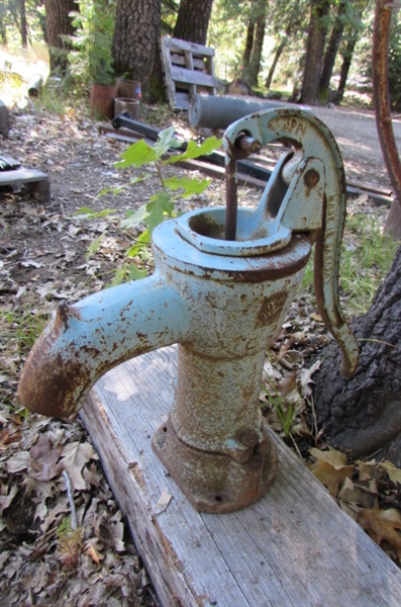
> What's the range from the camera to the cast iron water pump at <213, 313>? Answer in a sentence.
The depth is 0.567 m.
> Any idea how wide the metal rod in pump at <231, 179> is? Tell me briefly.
The metal rod in pump at <231, 179>: about 0.011 m.
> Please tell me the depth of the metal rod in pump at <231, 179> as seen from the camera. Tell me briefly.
Close to 0.585 m.
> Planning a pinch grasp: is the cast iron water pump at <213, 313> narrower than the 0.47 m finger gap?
Yes
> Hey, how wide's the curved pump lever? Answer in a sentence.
It measures about 0.124 m.
